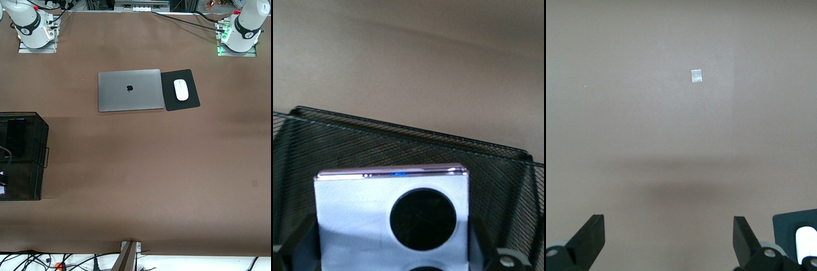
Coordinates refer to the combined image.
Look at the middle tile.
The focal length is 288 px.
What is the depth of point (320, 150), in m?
0.288
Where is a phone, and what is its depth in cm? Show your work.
Position in the image: (391, 226)
Edge pixels: (320, 231), (467, 231)
Size in pixels = 467 − 320 = 147 px
Actual size ≈ 7.2 cm
Depth = focal length × actual size ÷ size in pixels = 288 × 7.2 ÷ 147 = 14.1 cm
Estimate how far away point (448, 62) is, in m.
0.287
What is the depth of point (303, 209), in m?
0.295
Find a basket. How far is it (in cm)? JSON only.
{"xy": [399, 143], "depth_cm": 29.1}
